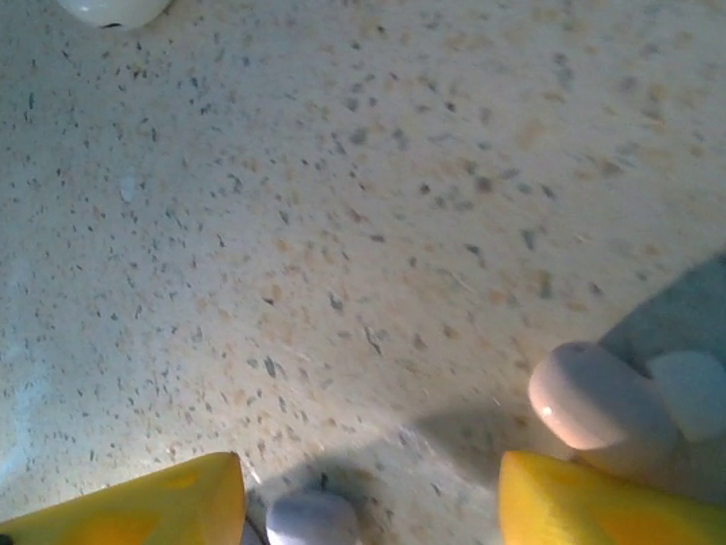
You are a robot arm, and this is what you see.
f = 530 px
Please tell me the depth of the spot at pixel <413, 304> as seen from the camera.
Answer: ~4.1 in.
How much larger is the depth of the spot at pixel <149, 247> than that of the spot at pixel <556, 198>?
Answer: ~2.5 in.
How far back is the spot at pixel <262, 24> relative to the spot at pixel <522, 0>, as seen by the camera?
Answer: ~1.3 in.
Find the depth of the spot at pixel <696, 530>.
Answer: ~2.5 in.
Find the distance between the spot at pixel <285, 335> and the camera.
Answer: ~4.9 in.
